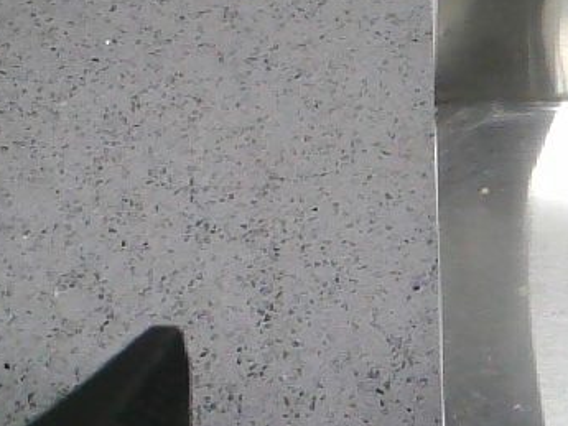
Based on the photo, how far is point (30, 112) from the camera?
0.335 metres

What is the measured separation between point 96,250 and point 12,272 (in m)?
0.030

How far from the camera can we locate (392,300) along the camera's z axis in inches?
11.32

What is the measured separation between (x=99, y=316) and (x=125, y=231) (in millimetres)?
33

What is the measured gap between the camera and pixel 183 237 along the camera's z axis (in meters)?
0.306

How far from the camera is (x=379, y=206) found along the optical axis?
0.304 meters

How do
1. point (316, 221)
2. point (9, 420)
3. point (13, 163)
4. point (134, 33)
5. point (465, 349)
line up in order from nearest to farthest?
point (9, 420), point (316, 221), point (13, 163), point (134, 33), point (465, 349)

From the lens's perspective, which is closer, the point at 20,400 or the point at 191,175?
the point at 20,400

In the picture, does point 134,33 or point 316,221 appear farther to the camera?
point 134,33

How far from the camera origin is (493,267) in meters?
0.501

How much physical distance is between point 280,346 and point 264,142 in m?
0.083

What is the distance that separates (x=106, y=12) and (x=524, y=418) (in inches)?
12.55

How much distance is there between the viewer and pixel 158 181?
31.7cm

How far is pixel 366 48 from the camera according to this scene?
0.337 metres

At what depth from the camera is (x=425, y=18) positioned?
1.119ft

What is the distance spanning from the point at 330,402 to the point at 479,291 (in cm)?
24.7

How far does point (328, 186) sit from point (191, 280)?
6.1cm

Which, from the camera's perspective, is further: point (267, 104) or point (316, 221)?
point (267, 104)

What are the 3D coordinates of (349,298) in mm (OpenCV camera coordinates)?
(23, 30, 290)

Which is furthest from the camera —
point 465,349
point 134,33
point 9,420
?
point 465,349

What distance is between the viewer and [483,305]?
1.623 ft

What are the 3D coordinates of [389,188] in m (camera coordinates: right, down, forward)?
(0.040, -0.009, 0.307)

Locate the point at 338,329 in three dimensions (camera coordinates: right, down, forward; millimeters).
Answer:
(19, 41, 285)
